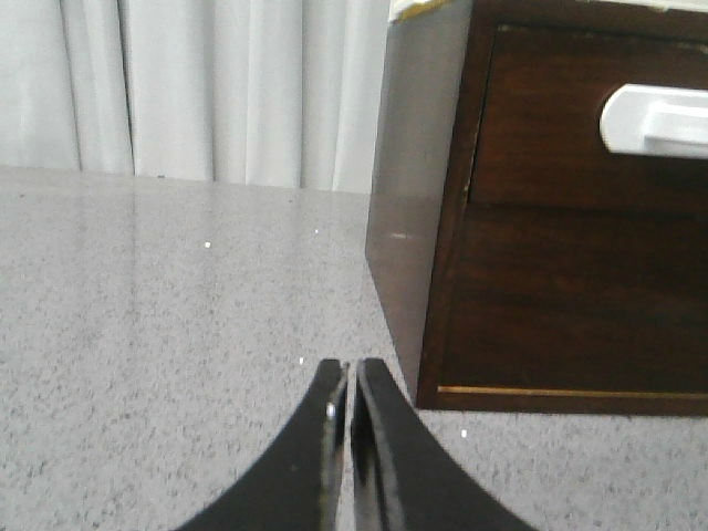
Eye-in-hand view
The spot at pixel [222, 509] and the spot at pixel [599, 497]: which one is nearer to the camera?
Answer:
Should be the spot at pixel [222, 509].
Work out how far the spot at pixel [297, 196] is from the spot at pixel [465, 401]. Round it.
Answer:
The distance is about 47 cm.
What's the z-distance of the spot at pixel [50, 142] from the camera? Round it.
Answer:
Maybe 73 cm.
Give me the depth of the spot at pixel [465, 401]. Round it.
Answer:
Roughly 30 cm from the viewpoint.
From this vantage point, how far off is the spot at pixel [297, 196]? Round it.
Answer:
Its depth is about 72 cm.
